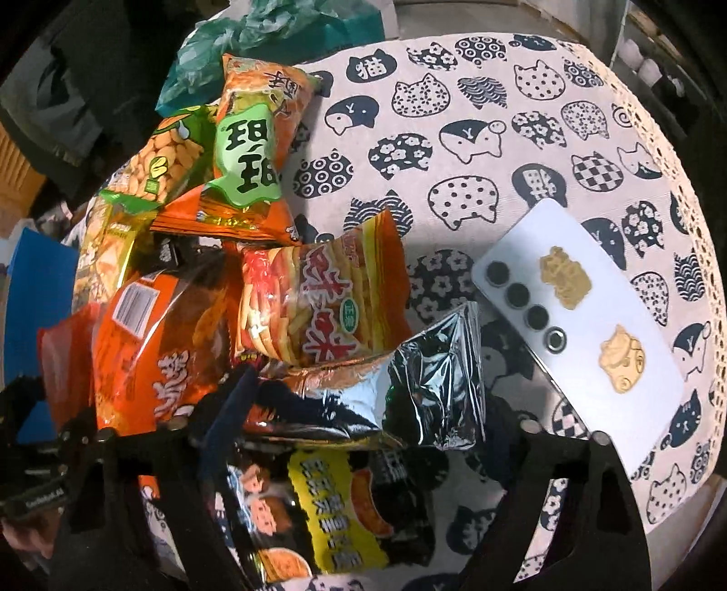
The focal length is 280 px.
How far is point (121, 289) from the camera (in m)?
0.107
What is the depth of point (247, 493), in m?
0.101
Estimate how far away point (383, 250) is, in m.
0.112
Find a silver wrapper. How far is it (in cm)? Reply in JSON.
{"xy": [417, 394], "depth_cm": 8.1}
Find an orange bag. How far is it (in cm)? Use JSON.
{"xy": [331, 300], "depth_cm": 10.8}
